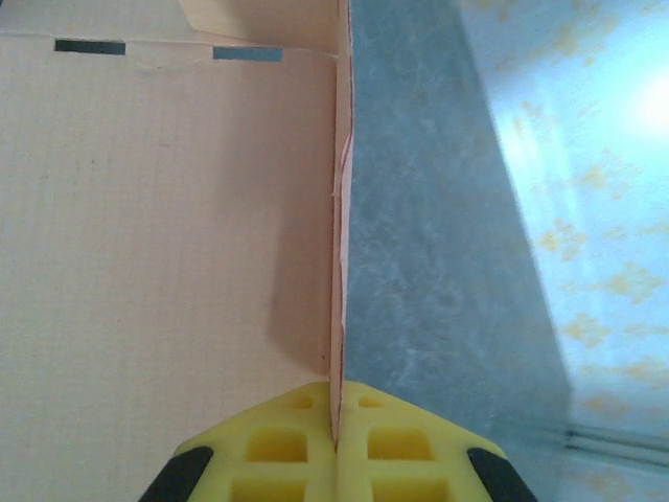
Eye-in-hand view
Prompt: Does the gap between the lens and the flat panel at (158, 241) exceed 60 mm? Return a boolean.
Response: True

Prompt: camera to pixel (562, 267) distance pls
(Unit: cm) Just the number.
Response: 50.7

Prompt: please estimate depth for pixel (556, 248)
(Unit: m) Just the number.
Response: 0.497

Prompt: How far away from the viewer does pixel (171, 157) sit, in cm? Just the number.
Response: 13.2

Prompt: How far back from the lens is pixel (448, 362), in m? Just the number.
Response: 0.314

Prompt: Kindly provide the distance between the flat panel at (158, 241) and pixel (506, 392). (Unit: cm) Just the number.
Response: 37.7

